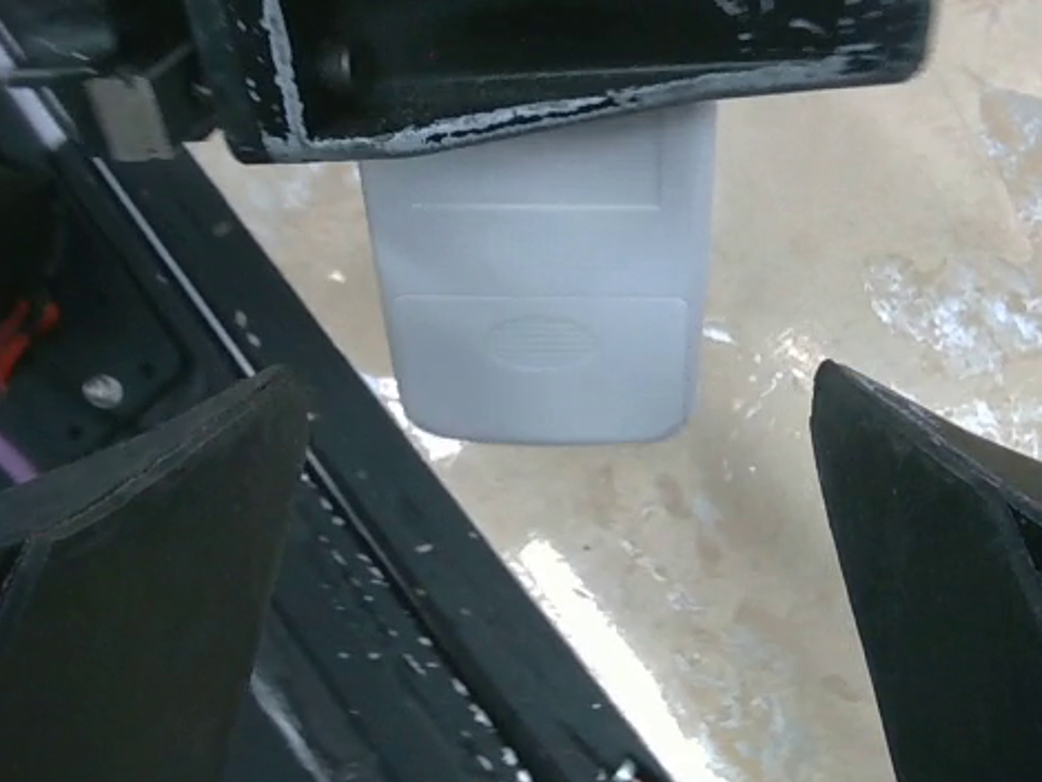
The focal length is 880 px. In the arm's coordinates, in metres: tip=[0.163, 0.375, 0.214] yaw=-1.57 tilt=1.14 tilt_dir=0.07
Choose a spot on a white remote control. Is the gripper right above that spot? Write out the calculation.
White remote control: at (542, 289)
Where the gripper would land: (554, 384)
Gap right in the picture ≈ 0.000 m
Gap up in the picture ≈ 0.013 m
Picture right, in the arm's axes = (cos(yaw), sin(yaw)) = (cos(-1.57), sin(-1.57)) = (0.001, -1.000)
Picture up, in the arm's axes = (-sin(yaw), cos(yaw)) = (1.000, 0.001)
Move = gap right × picture right + gap up × picture up = 0.000 × (0.001, -1.000) + 0.013 × (1.000, 0.001) = (0.013, 0.000) m
Goal = tip + move = (0.163, 0.375) + (0.013, 0.000) = (0.176, 0.375) m
Distance to move = √(0.013² + 0.000²) = 0.013 m
Lined up (within 0.02 m)? 0.013 < 0.02, so yes
